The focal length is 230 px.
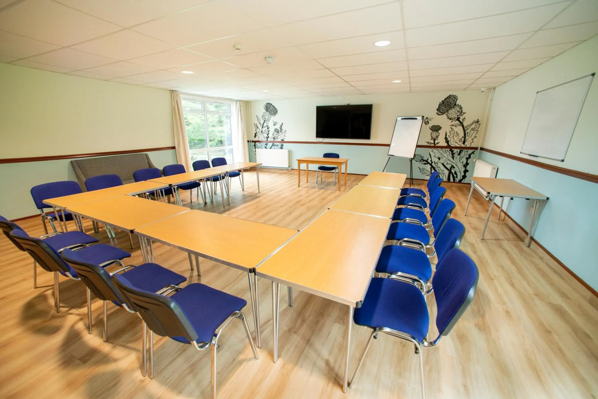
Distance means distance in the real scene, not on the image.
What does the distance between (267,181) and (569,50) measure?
5842mm

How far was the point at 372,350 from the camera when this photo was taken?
162cm

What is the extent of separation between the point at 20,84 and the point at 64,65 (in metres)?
0.86

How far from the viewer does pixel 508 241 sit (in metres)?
3.13

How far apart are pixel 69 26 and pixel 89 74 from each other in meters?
2.45

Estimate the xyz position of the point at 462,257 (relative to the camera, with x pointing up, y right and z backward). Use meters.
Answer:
(-0.32, 0.90, -1.28)

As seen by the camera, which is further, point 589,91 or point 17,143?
point 17,143

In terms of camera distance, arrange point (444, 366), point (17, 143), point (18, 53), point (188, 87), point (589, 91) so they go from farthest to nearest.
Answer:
point (188, 87), point (17, 143), point (18, 53), point (589, 91), point (444, 366)

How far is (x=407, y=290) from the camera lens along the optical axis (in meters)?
1.50

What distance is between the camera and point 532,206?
314 centimetres

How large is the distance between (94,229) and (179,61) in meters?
2.75

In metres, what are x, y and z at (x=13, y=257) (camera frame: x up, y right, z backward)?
(-0.69, -3.36, -2.73)

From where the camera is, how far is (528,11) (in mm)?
1910

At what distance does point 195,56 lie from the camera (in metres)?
3.11

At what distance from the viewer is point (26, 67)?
3.65 m

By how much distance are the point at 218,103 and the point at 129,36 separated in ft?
16.9

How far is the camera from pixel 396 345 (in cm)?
165

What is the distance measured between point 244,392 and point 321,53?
11.5ft

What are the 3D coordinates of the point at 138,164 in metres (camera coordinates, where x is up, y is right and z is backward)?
(0.78, -3.59, -5.21)

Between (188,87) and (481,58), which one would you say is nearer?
(481,58)

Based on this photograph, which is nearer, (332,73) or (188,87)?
(332,73)

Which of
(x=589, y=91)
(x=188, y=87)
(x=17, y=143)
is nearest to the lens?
(x=589, y=91)

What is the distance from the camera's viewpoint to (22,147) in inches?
149
